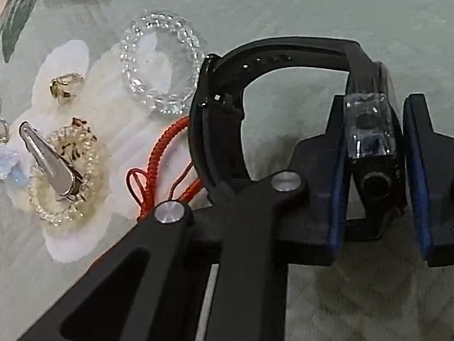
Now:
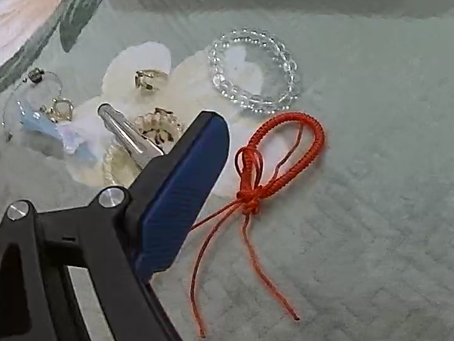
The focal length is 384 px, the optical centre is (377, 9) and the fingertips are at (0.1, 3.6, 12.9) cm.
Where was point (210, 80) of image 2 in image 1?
[121, 79]
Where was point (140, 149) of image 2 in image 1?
[53, 171]
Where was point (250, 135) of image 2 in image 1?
[153, 144]
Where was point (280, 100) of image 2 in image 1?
[185, 98]
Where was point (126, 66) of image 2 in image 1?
[50, 72]
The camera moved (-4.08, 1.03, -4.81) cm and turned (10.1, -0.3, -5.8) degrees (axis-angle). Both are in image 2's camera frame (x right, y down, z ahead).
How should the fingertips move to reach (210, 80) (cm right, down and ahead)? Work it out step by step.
In image 1: (121, 79)
Lens distortion: too large to triangulate
Depth ≈ 20.6 cm
Right of the camera ≈ -9.7 cm
Down from the camera ≈ 4.1 cm
Offset = (right, down, depth) - fingertips = (-9.7, 4.1, 20.6) - (0.1, 3.6, 12.9) = (-9.8, 0.5, 7.7) cm
Between the fingers? no
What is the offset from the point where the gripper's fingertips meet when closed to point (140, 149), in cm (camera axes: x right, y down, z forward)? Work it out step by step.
In image 1: (53, 171)
Lens distortion: too large to triangulate
Depth ≈ 15.0 cm
Right of the camera ≈ -11.4 cm
Down from the camera ≈ 6.7 cm
Offset = (right, down, depth) - fingertips = (-11.4, 6.7, 15.0) - (0.1, 3.6, 12.9) = (-11.5, 3.1, 2.1) cm
Between the fingers? no
